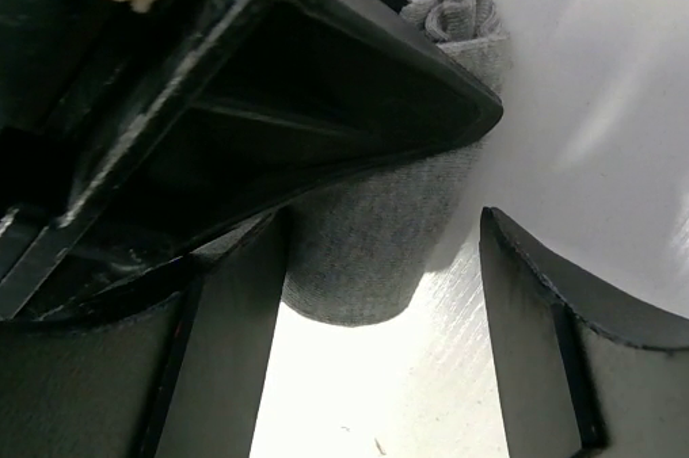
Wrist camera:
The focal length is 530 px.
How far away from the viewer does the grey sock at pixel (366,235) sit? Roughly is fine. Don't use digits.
fourteen centimetres
